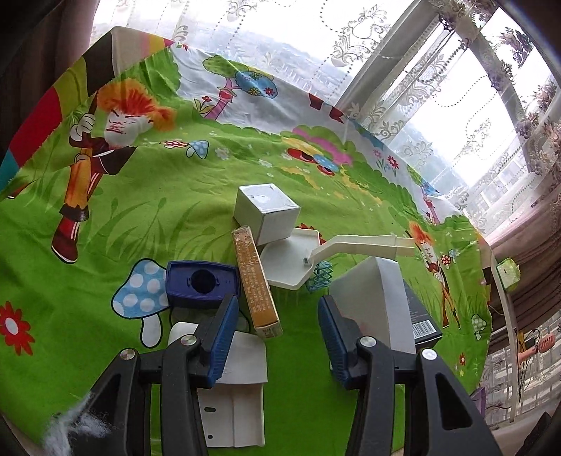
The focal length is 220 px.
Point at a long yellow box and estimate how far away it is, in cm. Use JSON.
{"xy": [258, 281], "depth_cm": 13.5}
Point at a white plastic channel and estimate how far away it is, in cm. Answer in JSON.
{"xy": [235, 393], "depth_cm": 11.3}
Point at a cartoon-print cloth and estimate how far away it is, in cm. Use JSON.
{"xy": [105, 218], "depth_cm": 14.2}
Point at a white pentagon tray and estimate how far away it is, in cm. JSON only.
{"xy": [288, 263], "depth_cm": 18.0}
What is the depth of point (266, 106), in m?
0.37
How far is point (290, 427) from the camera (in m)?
0.12
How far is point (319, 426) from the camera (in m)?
0.13
